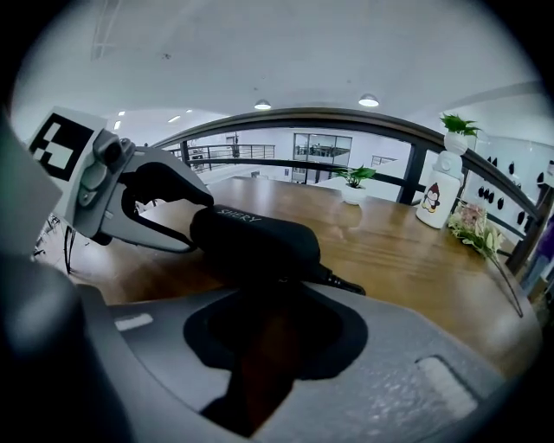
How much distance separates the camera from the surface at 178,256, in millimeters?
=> About 146 millimeters from the camera.
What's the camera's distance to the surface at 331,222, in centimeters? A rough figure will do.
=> Its depth is about 22 centimeters.
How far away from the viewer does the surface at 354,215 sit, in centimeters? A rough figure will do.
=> It's roughly 25 centimeters from the lens.
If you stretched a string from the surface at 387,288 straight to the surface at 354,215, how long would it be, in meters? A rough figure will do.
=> I'd say 0.17 meters.
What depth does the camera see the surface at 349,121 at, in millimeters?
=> About 379 millimeters from the camera.
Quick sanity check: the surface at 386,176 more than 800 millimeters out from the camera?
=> No
